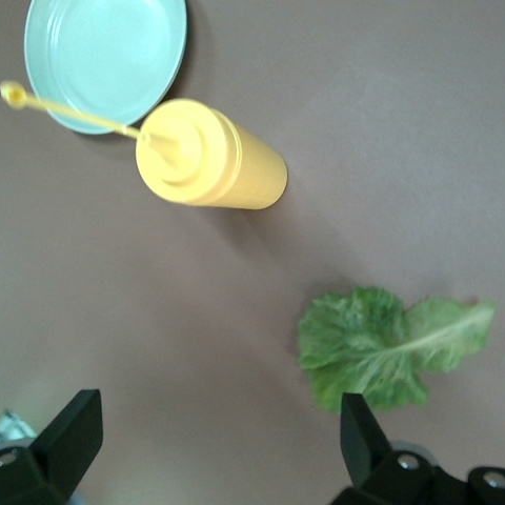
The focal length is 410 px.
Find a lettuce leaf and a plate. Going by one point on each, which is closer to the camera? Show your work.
Lettuce leaf: at (367, 346), depth ≈ 36.2 cm
Plate: at (103, 58), depth ≈ 43.9 cm
Compare the depths: 36.2 < 43.9
Answer: lettuce leaf
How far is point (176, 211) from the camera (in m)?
0.430
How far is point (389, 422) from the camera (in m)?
0.377
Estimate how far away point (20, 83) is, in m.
0.483
